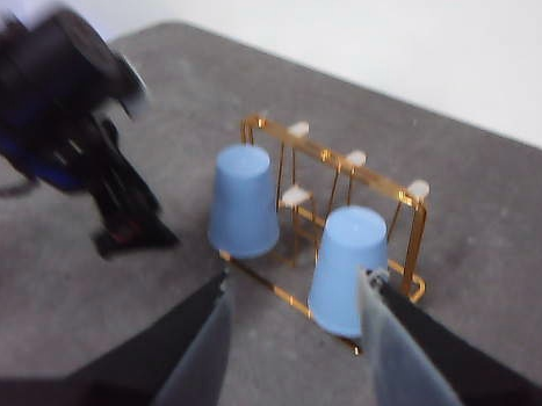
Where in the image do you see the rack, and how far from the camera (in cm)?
[377,183], 48.7 cm

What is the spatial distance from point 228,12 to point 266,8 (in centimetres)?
10.3

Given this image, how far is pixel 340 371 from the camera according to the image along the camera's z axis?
52.6 centimetres

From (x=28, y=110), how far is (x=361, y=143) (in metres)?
0.541

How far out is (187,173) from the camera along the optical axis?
0.755 meters

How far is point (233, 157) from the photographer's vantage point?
1.766 ft

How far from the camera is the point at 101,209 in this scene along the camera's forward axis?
453 mm

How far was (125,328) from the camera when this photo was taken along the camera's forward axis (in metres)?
0.562

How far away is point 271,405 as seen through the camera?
0.500 meters

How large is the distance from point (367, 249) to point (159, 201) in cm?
34.8

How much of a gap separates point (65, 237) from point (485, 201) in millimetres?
552

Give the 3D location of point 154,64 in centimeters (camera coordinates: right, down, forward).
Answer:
(-21.9, -26.3, 99.8)

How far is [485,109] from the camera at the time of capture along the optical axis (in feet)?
2.749

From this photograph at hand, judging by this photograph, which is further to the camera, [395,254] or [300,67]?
[300,67]

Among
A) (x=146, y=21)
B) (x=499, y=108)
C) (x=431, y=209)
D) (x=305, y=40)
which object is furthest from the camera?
(x=146, y=21)

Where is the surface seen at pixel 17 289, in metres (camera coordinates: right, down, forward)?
(-0.276, 0.094, 0.600)

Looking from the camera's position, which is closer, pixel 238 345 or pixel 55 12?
pixel 55 12

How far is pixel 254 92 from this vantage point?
0.930 m
